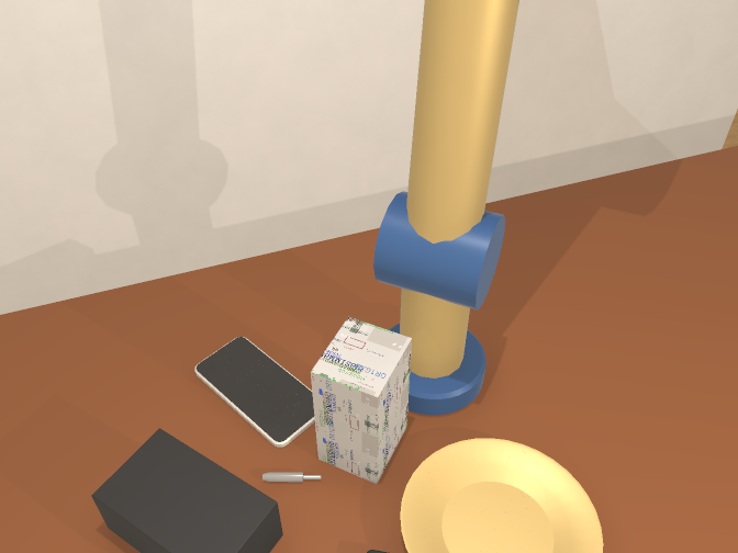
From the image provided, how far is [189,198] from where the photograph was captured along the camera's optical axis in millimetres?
1037

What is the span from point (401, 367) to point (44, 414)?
1.336 ft

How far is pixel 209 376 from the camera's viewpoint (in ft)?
2.52

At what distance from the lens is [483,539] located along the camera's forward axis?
24.96 inches

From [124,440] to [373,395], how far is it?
30.1cm

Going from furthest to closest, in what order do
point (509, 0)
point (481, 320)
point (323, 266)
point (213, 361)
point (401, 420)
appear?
1. point (323, 266)
2. point (481, 320)
3. point (213, 361)
4. point (401, 420)
5. point (509, 0)

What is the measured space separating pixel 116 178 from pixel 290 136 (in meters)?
0.26

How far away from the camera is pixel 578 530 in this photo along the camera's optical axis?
2.073ft

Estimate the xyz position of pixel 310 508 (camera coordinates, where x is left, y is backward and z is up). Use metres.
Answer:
(0.057, -0.659, -0.223)

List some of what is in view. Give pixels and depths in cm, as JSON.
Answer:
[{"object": "phone", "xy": [259, 391], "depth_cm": 75.3}, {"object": "plug", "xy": [288, 476], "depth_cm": 67.4}, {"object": "box", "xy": [186, 504], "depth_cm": 59.4}]

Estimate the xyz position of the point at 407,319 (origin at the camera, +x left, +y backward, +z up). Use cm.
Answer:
(-3.9, -69.5, -4.4)

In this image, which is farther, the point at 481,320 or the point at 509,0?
the point at 481,320

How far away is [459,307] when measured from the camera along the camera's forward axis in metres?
0.67

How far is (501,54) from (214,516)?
0.45m

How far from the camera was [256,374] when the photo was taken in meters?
0.77

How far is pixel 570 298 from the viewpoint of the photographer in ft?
2.86

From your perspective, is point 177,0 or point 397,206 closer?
point 397,206

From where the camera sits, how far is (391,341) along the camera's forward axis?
2.071 ft
